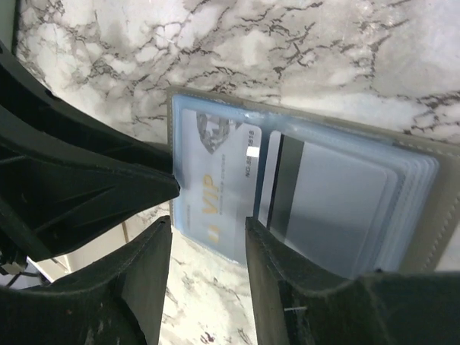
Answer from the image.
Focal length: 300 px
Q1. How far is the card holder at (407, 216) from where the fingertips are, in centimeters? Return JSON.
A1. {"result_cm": 8.6}

